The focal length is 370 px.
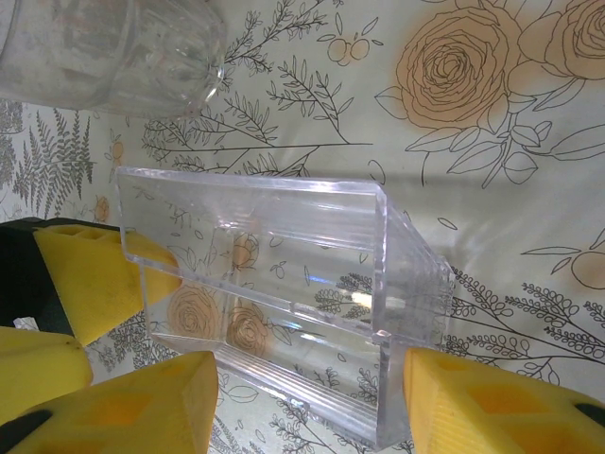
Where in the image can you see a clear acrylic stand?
[284, 254]

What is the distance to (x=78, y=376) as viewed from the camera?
0.092 metres

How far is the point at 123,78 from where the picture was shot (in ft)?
0.504

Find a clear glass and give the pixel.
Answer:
[103, 47]

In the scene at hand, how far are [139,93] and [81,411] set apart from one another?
142 mm

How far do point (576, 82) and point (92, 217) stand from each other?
28.5 cm

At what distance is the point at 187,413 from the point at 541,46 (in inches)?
5.42

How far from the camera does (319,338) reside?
0.156 m

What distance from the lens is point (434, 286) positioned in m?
0.112

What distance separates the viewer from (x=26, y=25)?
0.118 m

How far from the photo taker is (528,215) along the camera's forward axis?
113 mm

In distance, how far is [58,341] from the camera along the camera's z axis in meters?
0.091

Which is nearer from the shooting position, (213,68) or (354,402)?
(354,402)

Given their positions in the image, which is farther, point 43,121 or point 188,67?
point 43,121

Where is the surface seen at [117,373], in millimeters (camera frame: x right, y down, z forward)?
(-127, 99, 247)

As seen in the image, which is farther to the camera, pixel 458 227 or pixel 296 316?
pixel 296 316

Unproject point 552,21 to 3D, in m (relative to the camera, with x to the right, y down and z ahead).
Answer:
(0.074, -0.062, 0.110)

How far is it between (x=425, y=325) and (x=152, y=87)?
0.497 feet

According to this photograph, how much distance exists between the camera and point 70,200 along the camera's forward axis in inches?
11.28
